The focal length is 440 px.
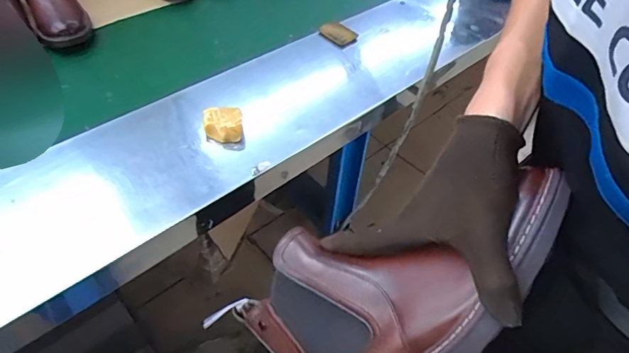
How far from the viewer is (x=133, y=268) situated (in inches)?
21.50

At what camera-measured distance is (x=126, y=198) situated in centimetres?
57.8

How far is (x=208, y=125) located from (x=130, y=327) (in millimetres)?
760

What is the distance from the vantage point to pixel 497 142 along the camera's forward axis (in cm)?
29.1

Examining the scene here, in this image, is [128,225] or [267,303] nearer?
[267,303]

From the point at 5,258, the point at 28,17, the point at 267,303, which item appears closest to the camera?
the point at 267,303

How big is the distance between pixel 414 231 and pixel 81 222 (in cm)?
43.5

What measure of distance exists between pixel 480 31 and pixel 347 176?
1.616 feet

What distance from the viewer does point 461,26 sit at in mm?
915

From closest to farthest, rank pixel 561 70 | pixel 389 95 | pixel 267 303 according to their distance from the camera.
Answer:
pixel 561 70, pixel 267 303, pixel 389 95

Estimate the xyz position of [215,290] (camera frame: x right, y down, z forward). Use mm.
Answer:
(-283, 326, 1261)

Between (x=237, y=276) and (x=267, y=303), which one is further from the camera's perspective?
(x=237, y=276)

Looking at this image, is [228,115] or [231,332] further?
[231,332]

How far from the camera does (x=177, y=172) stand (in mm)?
615

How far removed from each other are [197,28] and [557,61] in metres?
0.88

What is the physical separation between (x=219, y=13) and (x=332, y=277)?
838 mm

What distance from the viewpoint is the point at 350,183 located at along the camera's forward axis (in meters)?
1.25

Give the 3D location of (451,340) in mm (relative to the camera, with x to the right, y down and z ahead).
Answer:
(91, 109, 294)

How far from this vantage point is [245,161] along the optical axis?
637 mm

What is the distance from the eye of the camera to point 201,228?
596mm

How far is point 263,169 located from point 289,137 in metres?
0.07

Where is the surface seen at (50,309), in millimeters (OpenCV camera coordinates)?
(-294, 148, 491)

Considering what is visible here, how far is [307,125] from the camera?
70.0cm
